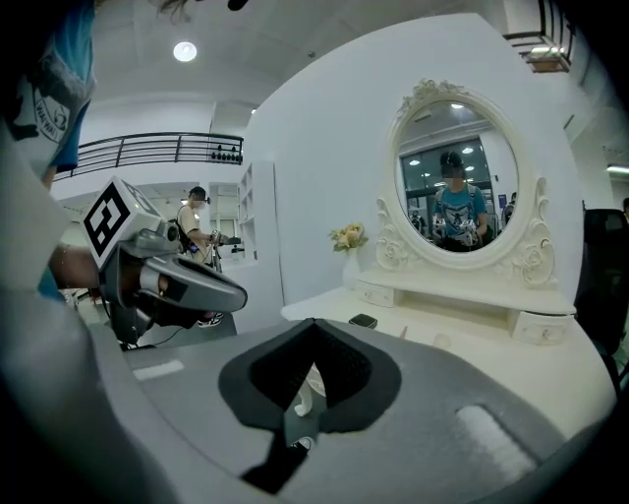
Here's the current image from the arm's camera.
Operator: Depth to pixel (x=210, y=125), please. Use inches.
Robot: 116.3 in
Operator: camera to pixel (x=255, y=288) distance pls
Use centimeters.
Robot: 147.7 cm
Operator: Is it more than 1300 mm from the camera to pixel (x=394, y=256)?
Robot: no
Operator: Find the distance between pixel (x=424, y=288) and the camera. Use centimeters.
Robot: 38.9 cm
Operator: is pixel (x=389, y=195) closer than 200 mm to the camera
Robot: no
